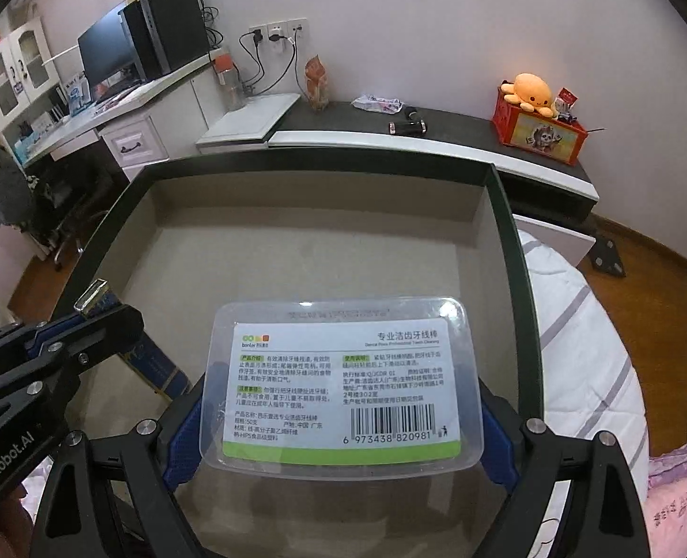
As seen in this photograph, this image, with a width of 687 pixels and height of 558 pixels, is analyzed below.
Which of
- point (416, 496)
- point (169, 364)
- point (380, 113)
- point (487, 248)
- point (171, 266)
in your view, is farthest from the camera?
point (380, 113)

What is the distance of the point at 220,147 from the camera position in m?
0.931

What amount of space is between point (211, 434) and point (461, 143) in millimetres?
1008

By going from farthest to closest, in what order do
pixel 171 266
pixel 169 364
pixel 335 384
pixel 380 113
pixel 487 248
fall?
pixel 380 113 → pixel 171 266 → pixel 487 248 → pixel 169 364 → pixel 335 384

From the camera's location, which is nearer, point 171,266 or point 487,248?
point 487,248

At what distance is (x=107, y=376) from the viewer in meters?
0.152

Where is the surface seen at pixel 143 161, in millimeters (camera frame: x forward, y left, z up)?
(815, 723, 438)

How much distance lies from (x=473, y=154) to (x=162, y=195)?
0.877m

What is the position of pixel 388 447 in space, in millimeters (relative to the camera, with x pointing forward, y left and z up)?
(69, -12, -46)

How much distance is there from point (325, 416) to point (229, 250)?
0.166m

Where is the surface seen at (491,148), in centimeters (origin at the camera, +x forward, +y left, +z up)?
(82.7, -50.3, 44.7)

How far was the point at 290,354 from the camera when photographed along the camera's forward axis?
0.086 metres

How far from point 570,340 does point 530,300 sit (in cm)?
8.6

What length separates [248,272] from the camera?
19.5cm

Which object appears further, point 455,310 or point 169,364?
point 169,364

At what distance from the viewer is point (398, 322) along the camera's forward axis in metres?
0.089

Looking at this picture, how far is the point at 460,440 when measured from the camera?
69 mm

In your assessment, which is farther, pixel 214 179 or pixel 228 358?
pixel 214 179

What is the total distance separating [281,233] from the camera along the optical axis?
0.696 feet

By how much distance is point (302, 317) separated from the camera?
9.2 cm

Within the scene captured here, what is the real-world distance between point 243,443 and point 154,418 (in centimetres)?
11.6

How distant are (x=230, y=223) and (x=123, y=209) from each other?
0.098 m

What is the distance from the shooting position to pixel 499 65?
2.487ft
